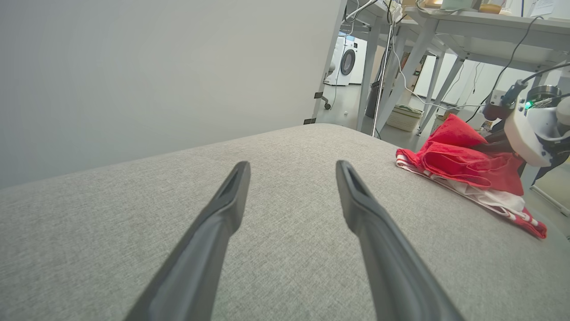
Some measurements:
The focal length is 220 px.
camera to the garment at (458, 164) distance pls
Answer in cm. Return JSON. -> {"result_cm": 31.4}
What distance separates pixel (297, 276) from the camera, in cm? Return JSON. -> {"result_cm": 14.1}
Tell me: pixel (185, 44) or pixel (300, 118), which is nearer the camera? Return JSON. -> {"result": "pixel (185, 44)"}
